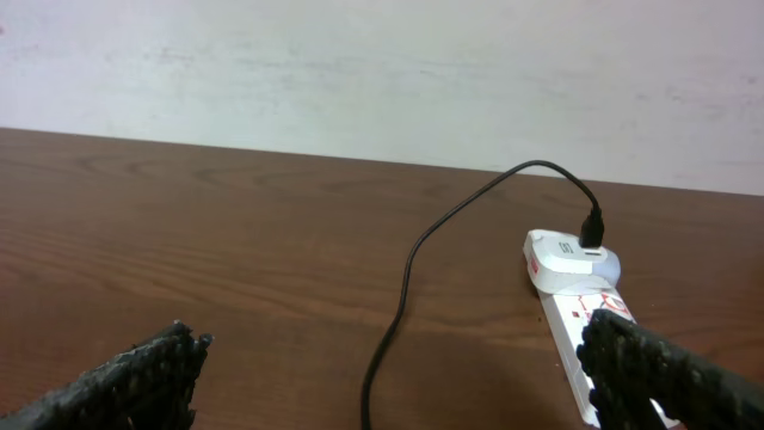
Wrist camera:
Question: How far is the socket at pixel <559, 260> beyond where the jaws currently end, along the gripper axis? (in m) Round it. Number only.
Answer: 0.20

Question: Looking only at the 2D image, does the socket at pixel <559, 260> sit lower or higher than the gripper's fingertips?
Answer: higher

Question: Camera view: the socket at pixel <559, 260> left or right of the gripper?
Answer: right

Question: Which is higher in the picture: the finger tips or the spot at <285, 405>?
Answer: the finger tips

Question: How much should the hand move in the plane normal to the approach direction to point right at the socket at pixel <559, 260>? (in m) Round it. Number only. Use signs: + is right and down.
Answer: (0.15, 0.10)

